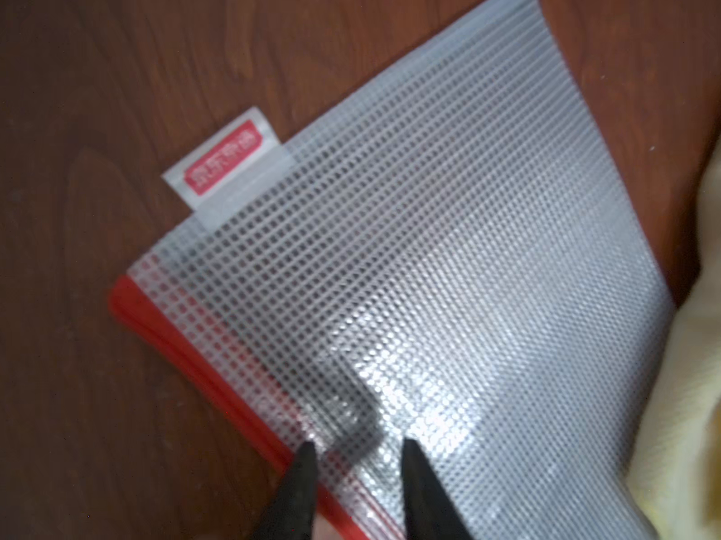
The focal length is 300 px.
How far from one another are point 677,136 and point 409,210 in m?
0.149

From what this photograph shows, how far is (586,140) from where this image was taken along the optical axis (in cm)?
12.9

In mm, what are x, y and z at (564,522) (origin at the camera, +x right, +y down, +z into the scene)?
(88, 102, 128)

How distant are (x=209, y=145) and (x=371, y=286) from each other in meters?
0.063

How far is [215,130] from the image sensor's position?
0.296ft

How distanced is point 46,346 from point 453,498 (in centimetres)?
13.7

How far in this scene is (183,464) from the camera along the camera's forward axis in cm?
9.0

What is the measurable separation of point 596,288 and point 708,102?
116 mm

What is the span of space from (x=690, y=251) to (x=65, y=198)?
0.252m

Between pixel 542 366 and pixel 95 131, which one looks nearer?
pixel 95 131

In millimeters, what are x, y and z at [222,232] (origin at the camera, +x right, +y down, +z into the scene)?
(-41, -10, 91)

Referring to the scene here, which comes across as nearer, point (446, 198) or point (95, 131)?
point (95, 131)

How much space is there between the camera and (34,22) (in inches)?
3.09

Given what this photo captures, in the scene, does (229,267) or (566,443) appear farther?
(566,443)

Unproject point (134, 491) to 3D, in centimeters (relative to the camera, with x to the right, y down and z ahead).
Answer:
(-6.4, 5.9, 8.6)

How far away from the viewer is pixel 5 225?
0.255 ft

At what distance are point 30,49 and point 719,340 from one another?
0.262m

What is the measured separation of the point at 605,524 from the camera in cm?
13.5

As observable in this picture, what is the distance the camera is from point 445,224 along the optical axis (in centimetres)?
11.0

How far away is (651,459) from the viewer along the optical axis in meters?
0.133

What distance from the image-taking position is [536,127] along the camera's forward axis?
0.399 feet
